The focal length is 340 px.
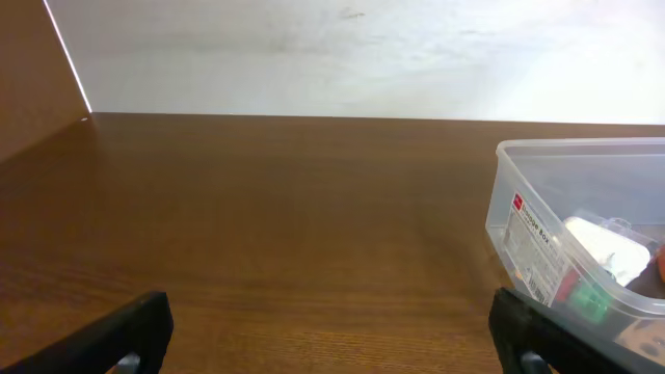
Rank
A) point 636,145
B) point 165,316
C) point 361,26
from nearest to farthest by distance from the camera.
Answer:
point 165,316
point 636,145
point 361,26

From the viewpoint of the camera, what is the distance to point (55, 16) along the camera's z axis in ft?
1.92

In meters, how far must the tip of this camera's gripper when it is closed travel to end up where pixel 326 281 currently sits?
0.23

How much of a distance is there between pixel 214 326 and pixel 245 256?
0.08 m

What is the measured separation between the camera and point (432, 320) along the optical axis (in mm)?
278

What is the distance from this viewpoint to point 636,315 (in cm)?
18.5

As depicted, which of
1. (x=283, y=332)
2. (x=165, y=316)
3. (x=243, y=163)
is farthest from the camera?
(x=243, y=163)

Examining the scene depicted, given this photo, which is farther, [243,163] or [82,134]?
[82,134]

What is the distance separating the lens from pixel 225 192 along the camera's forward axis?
436 mm

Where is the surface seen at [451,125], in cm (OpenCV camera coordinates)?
(20.6, -11.0, 59.0)

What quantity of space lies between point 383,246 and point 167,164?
0.35 m

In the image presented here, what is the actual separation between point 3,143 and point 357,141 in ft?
1.82

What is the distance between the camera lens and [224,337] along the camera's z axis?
0.27 metres

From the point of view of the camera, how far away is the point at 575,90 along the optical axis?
0.55 m

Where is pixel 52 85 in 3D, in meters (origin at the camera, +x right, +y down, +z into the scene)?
(-0.503, -0.183, 0.595)

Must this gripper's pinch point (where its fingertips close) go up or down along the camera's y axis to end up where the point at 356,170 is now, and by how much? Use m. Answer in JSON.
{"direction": "up", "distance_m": 0.058}

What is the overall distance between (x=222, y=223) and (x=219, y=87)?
0.34 meters

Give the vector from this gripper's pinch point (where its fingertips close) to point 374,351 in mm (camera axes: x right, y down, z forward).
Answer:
(32, 92, 162)

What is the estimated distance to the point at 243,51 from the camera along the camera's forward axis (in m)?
0.58

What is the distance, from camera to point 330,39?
55.5cm

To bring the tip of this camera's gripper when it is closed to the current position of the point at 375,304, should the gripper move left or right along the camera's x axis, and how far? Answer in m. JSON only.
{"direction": "right", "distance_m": 0.037}

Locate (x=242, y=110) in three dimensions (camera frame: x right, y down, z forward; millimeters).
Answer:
(-175, -148, 644)

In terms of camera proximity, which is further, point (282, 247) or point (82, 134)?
point (82, 134)

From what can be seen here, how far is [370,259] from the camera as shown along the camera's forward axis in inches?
13.19

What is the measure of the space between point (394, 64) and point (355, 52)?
6.8 cm

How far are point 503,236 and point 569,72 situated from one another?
1.258 feet

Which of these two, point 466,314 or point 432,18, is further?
point 432,18
